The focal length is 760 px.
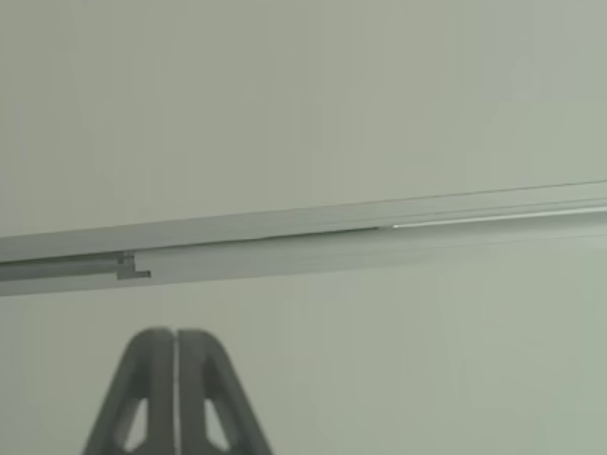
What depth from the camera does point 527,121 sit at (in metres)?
0.744

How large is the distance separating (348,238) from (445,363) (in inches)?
7.92

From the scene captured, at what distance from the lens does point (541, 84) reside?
731mm

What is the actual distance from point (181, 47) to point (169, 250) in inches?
7.78

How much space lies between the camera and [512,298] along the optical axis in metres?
0.836

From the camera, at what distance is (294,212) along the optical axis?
736mm

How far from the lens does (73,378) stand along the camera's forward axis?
30.54 inches

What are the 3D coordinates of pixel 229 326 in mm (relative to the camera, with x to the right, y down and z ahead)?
(-77, 103, 781)

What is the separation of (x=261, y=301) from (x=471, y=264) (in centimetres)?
21.7

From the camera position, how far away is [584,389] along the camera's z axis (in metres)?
0.903

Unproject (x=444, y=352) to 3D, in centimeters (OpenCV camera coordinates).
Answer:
(15.2, 13.9, 85.5)

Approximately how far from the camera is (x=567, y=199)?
789mm

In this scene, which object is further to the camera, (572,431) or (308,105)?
(572,431)

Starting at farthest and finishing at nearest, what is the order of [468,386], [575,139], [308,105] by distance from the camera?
[468,386] → [575,139] → [308,105]

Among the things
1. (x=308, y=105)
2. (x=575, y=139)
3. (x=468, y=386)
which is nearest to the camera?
(x=308, y=105)

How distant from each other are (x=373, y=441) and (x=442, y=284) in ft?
0.709

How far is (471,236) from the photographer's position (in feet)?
2.605

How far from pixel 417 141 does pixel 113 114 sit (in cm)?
27.8

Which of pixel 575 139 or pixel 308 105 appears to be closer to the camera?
pixel 308 105

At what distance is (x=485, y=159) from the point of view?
2.481ft

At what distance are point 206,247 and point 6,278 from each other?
0.198 metres

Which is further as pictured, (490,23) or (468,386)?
(468,386)

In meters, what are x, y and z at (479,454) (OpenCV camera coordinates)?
(0.209, 0.274, 0.929)
